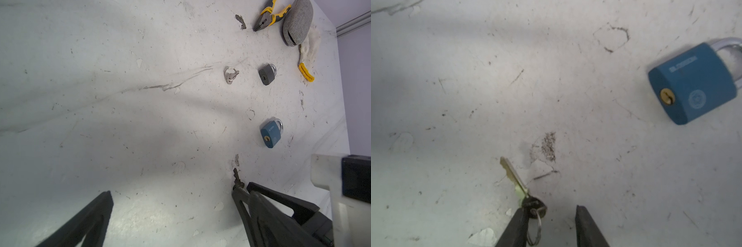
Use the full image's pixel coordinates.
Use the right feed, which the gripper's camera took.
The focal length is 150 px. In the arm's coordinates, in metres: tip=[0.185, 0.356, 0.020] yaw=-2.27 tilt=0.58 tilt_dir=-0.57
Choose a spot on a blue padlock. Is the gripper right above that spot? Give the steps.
Blue padlock: at (692, 84)
Spot straight below the gripper: (549, 211)
Gap right in the picture ≈ 0.085 m
Gap up in the picture ≈ 0.073 m
Picture right, in the arm's axes = (cos(yaw), sin(yaw)) = (cos(-2.27), sin(-2.27)) = (-0.644, -0.765)
Picture up, in the arm's axes = (-sin(yaw), cos(yaw)) = (0.765, -0.644)
Move = gap right * picture right + gap up * picture up = 0.085 * (-0.644, -0.765) + 0.073 * (0.765, -0.644) = (0.001, -0.112) m
Goal = tip + move = (0.185, 0.356) + (0.001, -0.112) = (0.186, 0.244) m
Length of the move = sqrt(0.001^2 + (-0.112)^2) = 0.112 m
Lined up (within 0.02 m)? 0.112 >= 0.02, so no
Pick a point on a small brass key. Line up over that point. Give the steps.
Small brass key: at (514, 178)
Spot straight below the gripper: (549, 211)
Gap right in the picture ≈ -0.023 m
Gap up in the picture ≈ 0.020 m
Picture right, in the arm's axes = (cos(yaw), sin(yaw)) = (cos(-2.27), sin(-2.27)) = (-0.644, -0.765)
Picture up, in the arm's axes = (-sin(yaw), cos(yaw)) = (0.765, -0.644)
Move = gap right * picture right + gap up * picture up = -0.023 * (-0.644, -0.765) + 0.020 * (0.765, -0.644) = (0.030, 0.005) m
Goal = tip + move = (0.185, 0.356) + (0.030, 0.005) = (0.215, 0.361) m
Length of the move = sqrt(0.030^2 + 0.005^2) = 0.030 m
Already lined up (within 0.02 m)? 0.030 >= 0.02, so no
